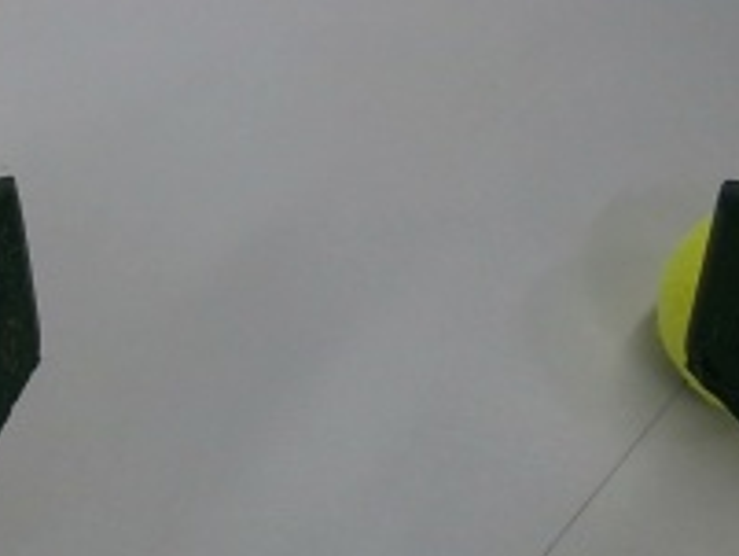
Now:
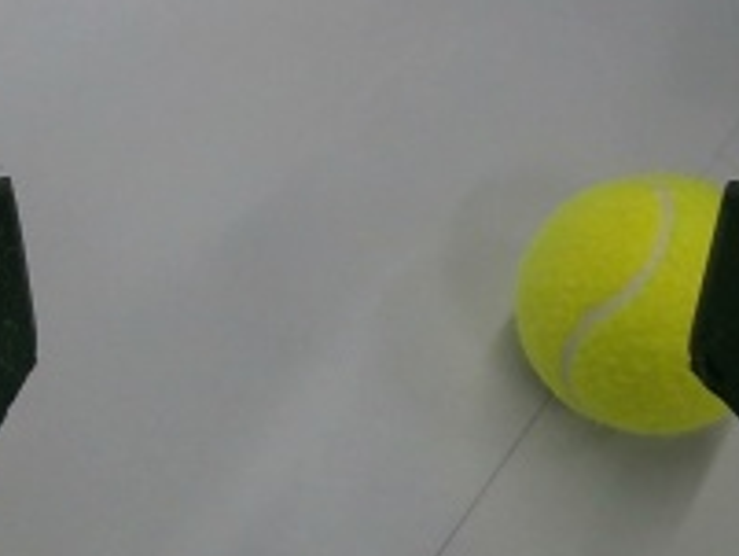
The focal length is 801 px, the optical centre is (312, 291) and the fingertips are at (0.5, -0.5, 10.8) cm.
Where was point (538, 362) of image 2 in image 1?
[673, 353]
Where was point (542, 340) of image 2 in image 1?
[674, 333]
